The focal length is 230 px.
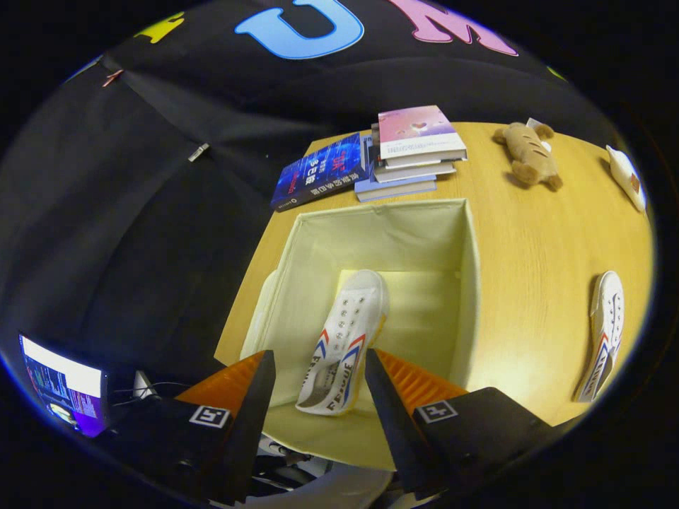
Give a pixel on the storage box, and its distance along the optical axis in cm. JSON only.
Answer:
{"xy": [314, 234], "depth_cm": 28.2}

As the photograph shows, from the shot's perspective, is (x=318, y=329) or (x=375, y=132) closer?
(x=318, y=329)

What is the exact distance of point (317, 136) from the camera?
0.774m

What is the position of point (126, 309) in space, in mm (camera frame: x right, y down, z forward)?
(-684, 197, 494)

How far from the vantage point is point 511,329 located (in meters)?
0.241

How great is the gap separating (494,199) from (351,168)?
0.284 m

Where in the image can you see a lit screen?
[63, 384]

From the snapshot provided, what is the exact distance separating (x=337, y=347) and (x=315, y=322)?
49mm

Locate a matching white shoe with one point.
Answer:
(603, 336)

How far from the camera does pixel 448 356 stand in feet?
0.822

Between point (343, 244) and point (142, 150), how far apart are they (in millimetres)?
847

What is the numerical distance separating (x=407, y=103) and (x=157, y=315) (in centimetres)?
113.0

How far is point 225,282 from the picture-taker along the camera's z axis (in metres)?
0.814

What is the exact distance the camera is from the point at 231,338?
0.440 meters

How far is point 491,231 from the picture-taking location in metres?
0.326

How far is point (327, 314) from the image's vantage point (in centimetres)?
32.4

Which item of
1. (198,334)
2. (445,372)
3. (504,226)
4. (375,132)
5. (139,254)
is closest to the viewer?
(445,372)

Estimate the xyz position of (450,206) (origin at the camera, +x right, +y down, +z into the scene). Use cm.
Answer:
(10.3, -5.1, 19.5)

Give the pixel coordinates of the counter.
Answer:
[534,268]

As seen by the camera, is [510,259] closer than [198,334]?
Yes

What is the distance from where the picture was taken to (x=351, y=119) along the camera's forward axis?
26.19 inches
